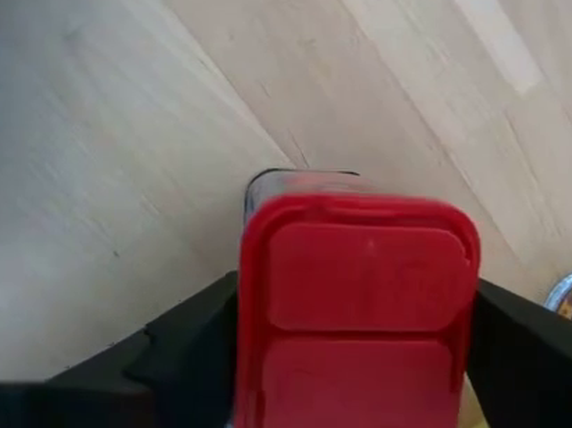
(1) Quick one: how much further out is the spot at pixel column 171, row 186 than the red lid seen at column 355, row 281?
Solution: 0.08 meters.
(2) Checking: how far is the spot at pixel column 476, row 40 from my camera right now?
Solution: 0.16 meters.
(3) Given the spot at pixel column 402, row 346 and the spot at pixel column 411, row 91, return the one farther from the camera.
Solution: The spot at pixel column 411, row 91.
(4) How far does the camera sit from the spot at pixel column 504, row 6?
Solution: 0.16 meters.
